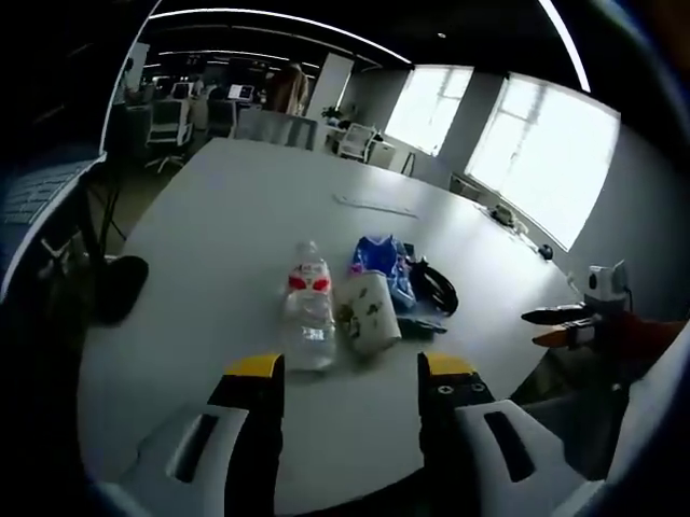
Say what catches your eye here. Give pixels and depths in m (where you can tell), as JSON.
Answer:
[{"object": "coiled black cable", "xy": [435, 287]}, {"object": "clear water bottle", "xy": [311, 312]}, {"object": "pale printed pouch", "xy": [367, 312], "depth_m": 0.231}]

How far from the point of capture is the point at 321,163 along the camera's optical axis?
34.61 inches

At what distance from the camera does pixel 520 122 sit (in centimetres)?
186.2

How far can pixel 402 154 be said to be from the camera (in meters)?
3.637

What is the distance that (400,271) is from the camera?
0.381m

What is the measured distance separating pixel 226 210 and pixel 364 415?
0.404 meters

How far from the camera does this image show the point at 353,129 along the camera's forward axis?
9.744ft

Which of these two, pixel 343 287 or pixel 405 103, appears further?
pixel 405 103

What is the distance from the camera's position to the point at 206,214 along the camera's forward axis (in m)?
0.350

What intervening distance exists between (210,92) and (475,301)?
112.30 inches

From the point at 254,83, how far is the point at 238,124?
7.829 ft

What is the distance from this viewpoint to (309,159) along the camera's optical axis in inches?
33.96

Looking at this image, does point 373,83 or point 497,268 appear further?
point 373,83

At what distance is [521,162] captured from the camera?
1.974 metres

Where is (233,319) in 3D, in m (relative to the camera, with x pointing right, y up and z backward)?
(-0.132, -0.069, -0.222)

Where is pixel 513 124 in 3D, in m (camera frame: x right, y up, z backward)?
(2.022, 1.657, -1.945)

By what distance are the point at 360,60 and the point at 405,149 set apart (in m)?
3.290
